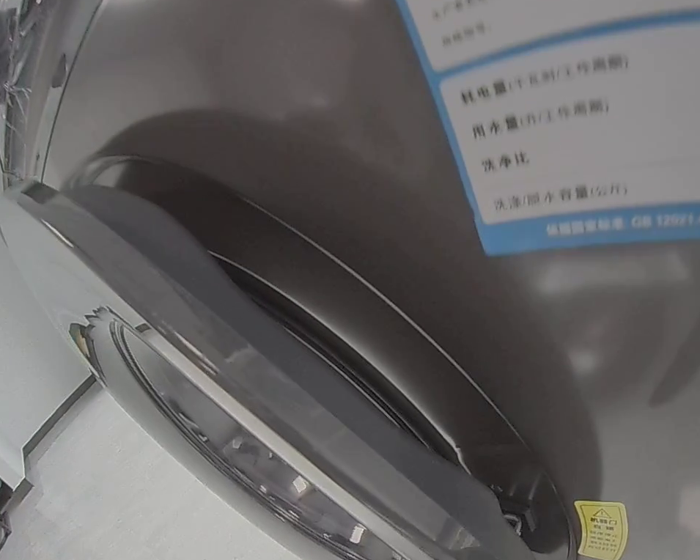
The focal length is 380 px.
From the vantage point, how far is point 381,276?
0.10 m

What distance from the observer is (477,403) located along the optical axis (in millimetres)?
107

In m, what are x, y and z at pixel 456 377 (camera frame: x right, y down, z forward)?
(0.031, 0.028, 0.107)

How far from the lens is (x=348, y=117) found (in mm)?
83

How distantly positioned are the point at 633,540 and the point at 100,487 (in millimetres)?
2064

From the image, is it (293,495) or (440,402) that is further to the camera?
(293,495)

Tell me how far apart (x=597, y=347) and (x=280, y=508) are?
0.42m

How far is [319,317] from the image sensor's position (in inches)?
5.20

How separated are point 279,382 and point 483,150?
0.06m

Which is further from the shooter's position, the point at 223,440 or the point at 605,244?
the point at 223,440

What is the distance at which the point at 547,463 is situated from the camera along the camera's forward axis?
0.10 metres

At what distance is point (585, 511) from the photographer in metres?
0.10

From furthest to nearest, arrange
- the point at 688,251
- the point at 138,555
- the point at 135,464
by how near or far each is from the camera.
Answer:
1. the point at 135,464
2. the point at 138,555
3. the point at 688,251

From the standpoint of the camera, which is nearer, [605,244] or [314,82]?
[605,244]

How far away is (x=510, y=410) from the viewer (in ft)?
0.33

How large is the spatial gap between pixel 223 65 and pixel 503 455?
5.62 inches

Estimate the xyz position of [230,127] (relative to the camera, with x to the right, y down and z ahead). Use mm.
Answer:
(-33, -41, 105)

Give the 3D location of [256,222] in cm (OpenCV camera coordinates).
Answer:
(-2.9, -1.8, 12.3)

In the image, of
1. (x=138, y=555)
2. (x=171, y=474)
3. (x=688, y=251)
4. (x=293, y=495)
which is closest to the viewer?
(x=688, y=251)

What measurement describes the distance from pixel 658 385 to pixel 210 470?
17.77 inches

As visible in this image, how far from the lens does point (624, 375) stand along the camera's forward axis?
71 millimetres

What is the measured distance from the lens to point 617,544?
101 millimetres

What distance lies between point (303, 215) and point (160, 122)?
0.06 meters
